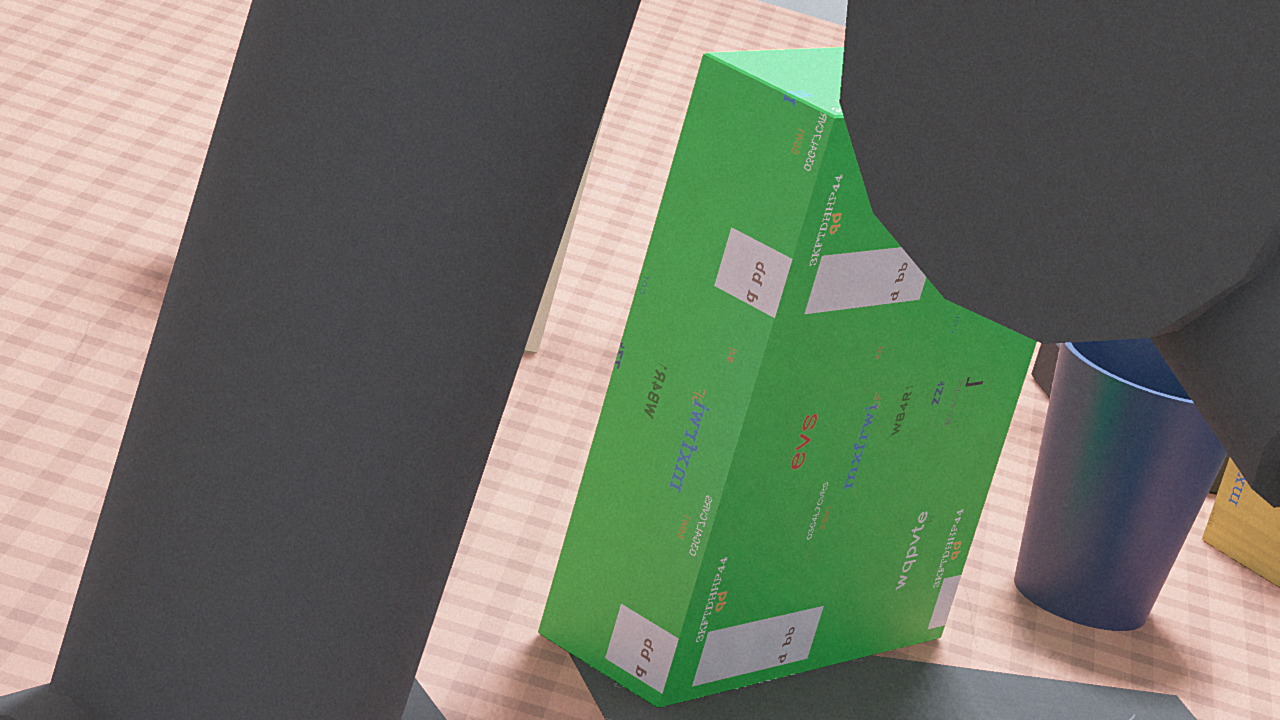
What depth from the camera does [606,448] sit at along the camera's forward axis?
1.286m

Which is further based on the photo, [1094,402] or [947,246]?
[1094,402]

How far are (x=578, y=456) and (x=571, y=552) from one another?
18.7 cm

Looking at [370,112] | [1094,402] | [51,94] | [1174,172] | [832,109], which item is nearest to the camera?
[1174,172]

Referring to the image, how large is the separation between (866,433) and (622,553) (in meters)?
0.095

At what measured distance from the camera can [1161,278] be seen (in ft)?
1.985

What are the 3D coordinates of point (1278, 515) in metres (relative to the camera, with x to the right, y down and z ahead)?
(0.261, 0.063, 1.559)

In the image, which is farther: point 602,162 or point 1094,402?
point 602,162

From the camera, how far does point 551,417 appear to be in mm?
1518

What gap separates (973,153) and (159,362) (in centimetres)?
16.1

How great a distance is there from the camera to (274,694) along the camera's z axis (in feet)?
2.273

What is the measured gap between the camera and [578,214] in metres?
1.781

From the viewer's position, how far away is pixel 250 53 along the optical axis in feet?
2.196

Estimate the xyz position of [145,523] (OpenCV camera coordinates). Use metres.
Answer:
(-0.090, 0.030, 0.691)

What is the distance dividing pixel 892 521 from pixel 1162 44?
0.754 metres

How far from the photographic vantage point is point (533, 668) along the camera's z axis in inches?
50.66

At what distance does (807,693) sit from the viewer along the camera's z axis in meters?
1.329

